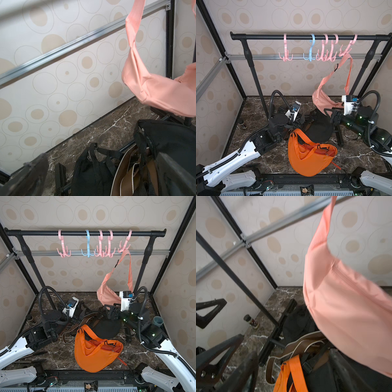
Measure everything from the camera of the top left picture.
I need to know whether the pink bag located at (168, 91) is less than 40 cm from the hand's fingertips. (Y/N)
Y
